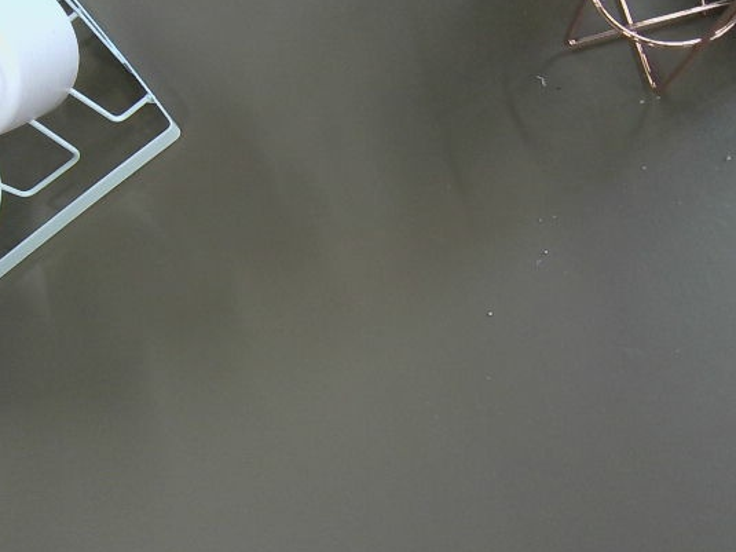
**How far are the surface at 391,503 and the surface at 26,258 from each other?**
~10.7 inches

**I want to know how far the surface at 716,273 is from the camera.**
It's about 14.5 inches away.

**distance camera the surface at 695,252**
The depth is 14.7 inches.

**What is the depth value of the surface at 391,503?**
14.2 inches, roughly.

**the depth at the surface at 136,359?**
Looks like 15.2 inches.

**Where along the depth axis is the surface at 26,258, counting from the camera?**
15.8 inches from the camera.

